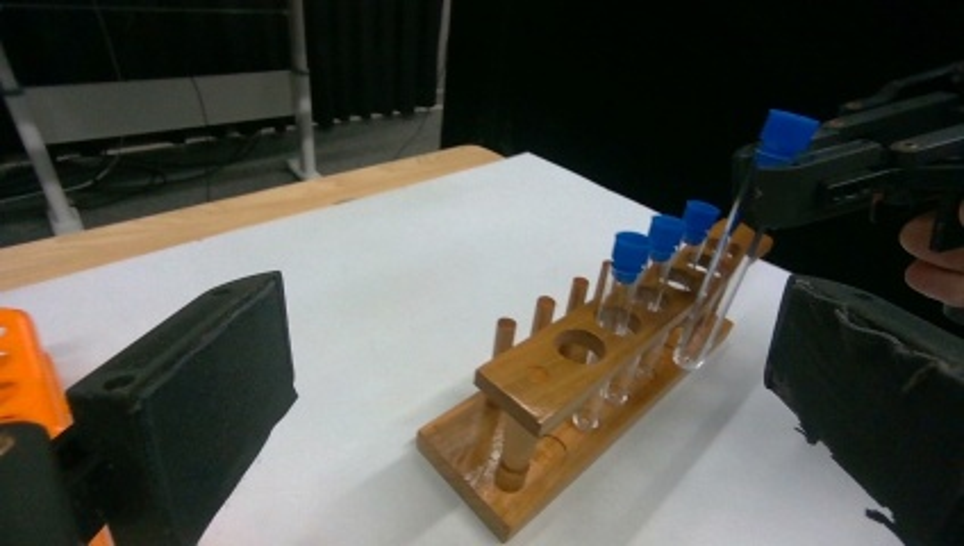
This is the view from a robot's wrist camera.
Operator: Which way should the blue cap located at (787, 130) be pushed to move it toward the middle of the photo, left or right?
Robot: left
Operator: In a per-half count of items, which half's total, right or left, does the blue cap located at (787, 130) not add to?
Robot: left
